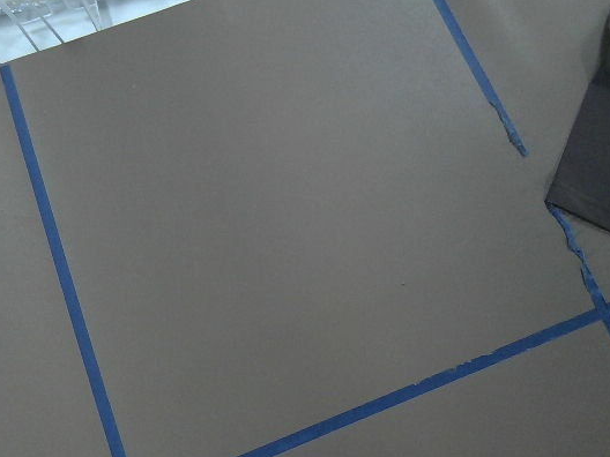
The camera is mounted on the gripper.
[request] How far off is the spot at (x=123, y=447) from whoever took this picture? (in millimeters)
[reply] 408 millimeters, roughly.
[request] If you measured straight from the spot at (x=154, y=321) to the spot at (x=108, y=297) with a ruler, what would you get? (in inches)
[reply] They're about 1.7 inches apart.
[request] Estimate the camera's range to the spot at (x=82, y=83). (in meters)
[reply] Roughly 0.487 meters from the viewpoint.
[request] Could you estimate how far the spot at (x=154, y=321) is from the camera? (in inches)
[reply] I'd say 17.1 inches.
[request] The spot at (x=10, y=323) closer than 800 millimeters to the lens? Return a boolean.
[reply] true
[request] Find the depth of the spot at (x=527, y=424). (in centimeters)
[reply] Maybe 42.2 centimeters.
